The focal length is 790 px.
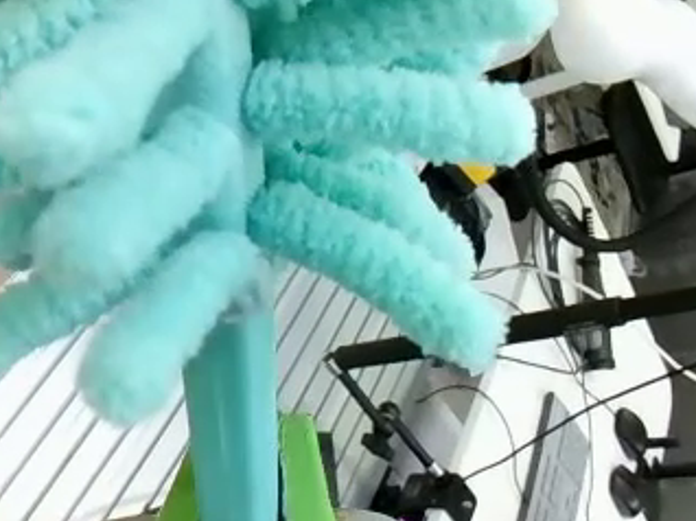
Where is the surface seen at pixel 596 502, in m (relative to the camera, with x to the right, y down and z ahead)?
(0.391, 0.368, 1.154)

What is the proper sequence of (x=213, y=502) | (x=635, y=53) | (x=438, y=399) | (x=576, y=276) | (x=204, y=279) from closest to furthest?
(x=204, y=279)
(x=213, y=502)
(x=635, y=53)
(x=438, y=399)
(x=576, y=276)

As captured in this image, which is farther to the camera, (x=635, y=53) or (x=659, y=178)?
(x=659, y=178)

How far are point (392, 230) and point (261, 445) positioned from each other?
0.036m

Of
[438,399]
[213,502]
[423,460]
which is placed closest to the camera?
[213,502]

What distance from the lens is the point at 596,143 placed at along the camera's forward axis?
274.9 centimetres

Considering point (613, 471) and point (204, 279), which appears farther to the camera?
point (613, 471)

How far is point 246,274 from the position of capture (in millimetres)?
87

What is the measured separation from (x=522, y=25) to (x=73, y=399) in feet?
2.015

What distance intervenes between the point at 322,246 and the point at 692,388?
3204 mm

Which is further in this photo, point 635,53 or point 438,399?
point 438,399

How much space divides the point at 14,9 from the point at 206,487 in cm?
6.8

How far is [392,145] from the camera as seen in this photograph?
0.279 feet

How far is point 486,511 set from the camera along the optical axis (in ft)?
2.908

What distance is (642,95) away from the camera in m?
1.968

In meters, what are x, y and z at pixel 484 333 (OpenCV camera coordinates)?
(0.016, 0.008, 0.090)

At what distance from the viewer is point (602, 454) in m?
1.199

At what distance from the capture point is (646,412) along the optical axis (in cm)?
136.6

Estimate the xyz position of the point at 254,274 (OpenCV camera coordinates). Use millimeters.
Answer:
(-11, 2, 90)

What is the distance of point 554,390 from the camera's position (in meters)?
1.062

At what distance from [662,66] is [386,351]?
0.446 metres

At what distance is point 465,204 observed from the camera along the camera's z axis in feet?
3.680
